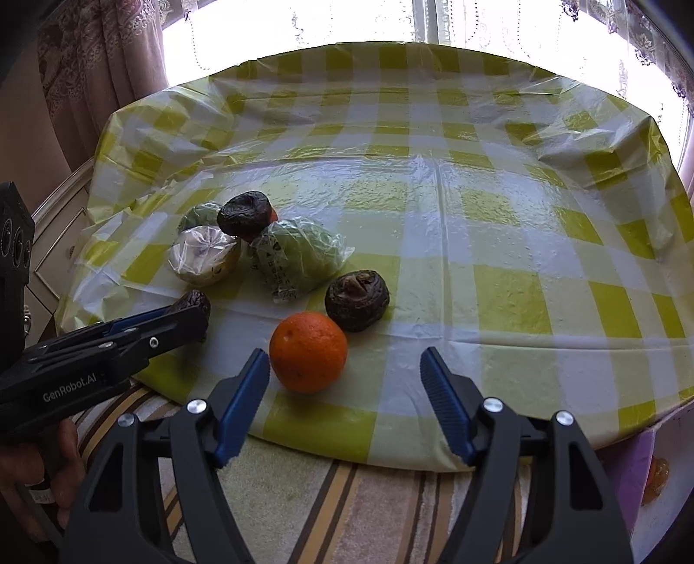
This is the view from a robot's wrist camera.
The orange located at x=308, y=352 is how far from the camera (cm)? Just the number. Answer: 11.7
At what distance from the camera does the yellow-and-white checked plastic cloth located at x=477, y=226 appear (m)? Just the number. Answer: 0.207
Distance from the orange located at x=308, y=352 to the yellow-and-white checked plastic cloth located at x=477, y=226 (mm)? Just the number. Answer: 178
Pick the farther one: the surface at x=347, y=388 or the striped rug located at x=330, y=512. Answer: surface at x=347, y=388
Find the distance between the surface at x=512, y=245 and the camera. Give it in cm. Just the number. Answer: 18.9
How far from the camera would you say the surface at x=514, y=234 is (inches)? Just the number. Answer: 7.8
